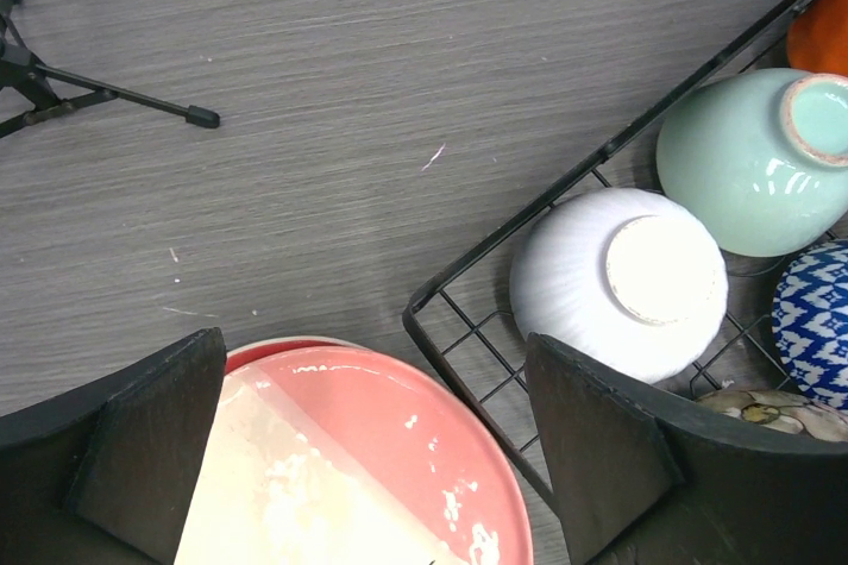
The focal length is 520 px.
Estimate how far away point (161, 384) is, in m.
0.107
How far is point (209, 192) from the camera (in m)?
0.348
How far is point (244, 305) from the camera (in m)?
0.334
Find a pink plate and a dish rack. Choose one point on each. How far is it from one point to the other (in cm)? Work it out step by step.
Pink plate: at (387, 415), depth ≈ 27.6 cm
Dish rack: at (457, 315), depth ≈ 33.4 cm
Offset across the image ≈ 6.8 cm
Depth offset = 33.4 - 27.6 = 5.8 cm
Distance = √(offset across the image² + depth offset²) = √(6.8² + 5.8²) = 8.9 cm
